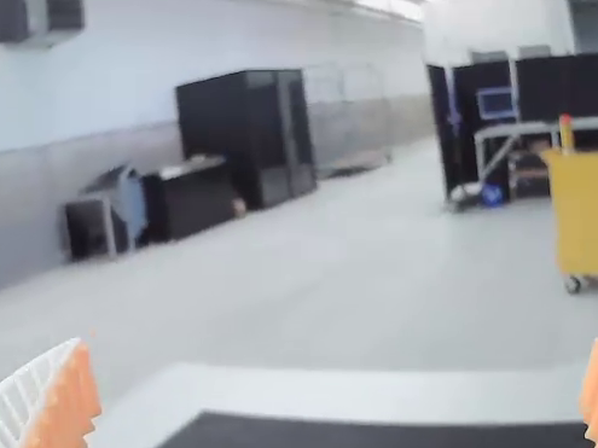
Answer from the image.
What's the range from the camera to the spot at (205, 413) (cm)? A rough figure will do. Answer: Its depth is about 125 centimeters.
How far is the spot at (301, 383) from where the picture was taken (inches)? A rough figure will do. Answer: That's 53 inches.
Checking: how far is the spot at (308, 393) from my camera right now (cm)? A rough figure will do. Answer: Maybe 130 centimeters.
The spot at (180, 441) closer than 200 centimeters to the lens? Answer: Yes
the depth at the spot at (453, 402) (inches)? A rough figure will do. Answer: The camera is 45 inches from the spot at (453, 402).
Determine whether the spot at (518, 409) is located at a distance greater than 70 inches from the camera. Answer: No
